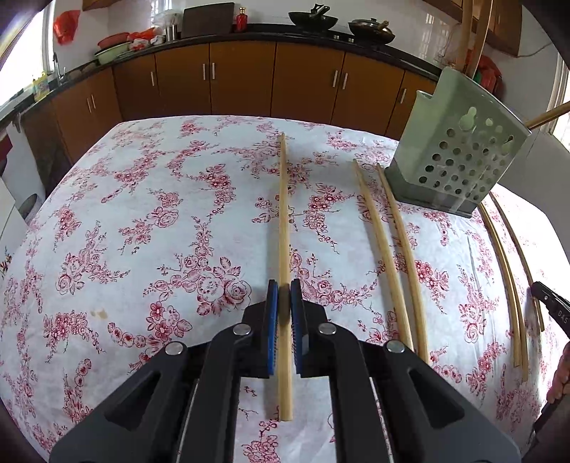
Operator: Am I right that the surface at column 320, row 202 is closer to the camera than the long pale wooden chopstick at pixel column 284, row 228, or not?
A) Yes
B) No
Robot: B)
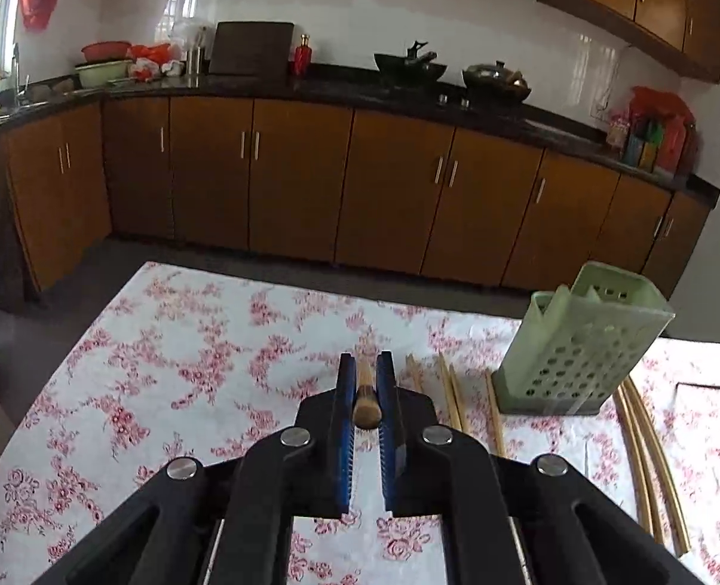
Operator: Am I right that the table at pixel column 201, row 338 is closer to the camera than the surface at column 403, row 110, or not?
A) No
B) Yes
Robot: B)
